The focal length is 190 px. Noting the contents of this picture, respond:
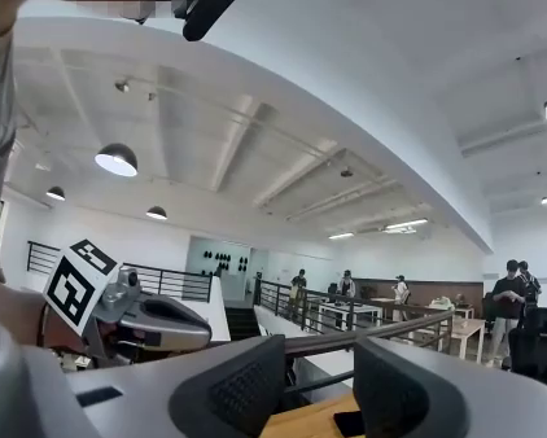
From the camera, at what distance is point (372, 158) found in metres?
1.220

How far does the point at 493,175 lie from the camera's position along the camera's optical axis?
6.863ft

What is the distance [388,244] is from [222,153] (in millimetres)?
5205

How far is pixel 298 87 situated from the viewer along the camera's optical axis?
87.8 centimetres

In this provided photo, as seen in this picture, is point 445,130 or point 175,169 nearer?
point 445,130

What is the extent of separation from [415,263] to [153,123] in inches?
277.42

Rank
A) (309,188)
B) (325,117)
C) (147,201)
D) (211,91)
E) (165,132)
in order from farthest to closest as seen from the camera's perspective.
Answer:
(147,201)
(309,188)
(165,132)
(211,91)
(325,117)

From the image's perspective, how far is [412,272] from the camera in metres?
4.432

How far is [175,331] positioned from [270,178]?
496.5 centimetres

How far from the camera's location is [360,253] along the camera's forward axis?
6049 mm

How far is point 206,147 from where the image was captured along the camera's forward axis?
424.3cm

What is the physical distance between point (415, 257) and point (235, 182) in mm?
5512

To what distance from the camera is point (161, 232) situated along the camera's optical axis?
586.6 centimetres

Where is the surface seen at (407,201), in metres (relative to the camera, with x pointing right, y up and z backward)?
(3.036, 0.486, -3.837)

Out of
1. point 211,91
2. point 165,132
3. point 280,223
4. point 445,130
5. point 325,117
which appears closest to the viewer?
point 325,117

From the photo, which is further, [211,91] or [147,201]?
[147,201]

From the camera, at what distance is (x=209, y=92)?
2723mm

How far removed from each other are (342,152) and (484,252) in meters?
3.726

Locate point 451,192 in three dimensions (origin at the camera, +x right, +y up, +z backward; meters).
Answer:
(1.850, 0.350, -1.548)

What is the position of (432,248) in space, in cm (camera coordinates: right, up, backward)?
(417.5, -68.9, -407.0)

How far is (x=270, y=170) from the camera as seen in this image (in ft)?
15.412

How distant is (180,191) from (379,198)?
5681 mm

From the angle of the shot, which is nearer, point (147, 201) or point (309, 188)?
point (309, 188)
